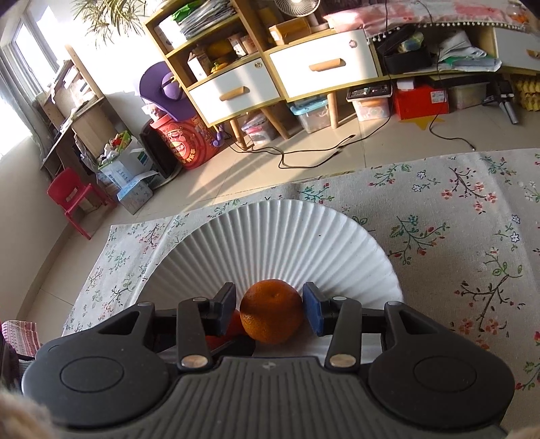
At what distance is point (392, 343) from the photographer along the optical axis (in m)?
0.062

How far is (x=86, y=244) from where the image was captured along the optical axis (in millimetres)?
1401

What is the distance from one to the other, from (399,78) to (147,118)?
141.3cm

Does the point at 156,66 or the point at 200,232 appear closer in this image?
the point at 200,232

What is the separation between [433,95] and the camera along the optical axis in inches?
26.90

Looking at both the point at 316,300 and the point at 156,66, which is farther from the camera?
the point at 156,66

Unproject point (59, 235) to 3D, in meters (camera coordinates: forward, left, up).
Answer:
(1.706, 1.903, -0.056)

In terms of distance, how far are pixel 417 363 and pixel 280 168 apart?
2.994ft

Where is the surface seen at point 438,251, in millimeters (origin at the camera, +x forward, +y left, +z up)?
(151, -123, -16)

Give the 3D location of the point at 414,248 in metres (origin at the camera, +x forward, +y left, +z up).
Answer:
(0.163, -0.108, -0.014)

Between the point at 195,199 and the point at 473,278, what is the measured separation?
3.426 feet

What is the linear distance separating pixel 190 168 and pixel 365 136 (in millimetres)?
898

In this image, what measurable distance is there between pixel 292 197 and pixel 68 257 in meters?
1.986

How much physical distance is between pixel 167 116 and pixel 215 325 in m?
1.219

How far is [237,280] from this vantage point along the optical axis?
20.0cm

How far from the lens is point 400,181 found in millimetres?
204

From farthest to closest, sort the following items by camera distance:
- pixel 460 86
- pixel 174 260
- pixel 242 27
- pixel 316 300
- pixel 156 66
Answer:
pixel 156 66 > pixel 242 27 > pixel 460 86 > pixel 174 260 > pixel 316 300

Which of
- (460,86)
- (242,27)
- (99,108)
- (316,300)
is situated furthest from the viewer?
(99,108)

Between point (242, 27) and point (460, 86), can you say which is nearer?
point (460, 86)

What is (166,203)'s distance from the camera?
3.826ft

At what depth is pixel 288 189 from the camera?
0.865 feet

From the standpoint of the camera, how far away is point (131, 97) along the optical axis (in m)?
1.240

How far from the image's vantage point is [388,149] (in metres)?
0.737
